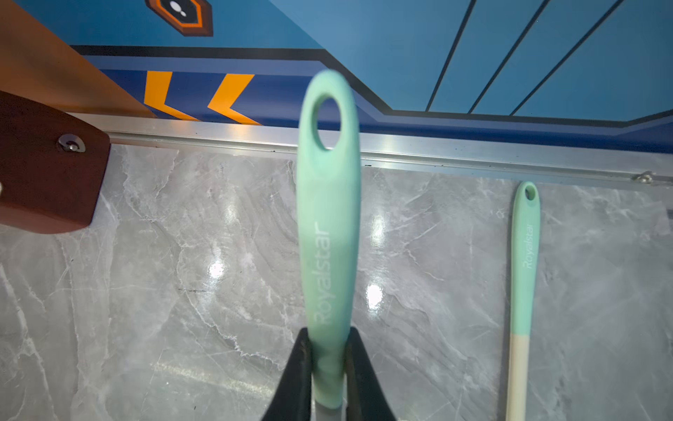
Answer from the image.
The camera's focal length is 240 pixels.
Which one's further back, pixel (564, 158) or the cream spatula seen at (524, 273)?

Pixel (564, 158) is further.

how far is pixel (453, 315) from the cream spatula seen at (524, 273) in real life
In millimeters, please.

61 millimeters or so.

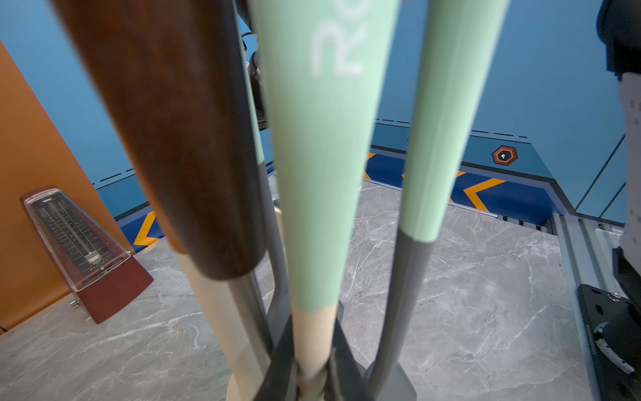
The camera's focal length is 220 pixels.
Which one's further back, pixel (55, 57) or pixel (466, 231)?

Pixel (466, 231) is further.

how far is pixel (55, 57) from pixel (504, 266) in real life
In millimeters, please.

820 millimeters or so.

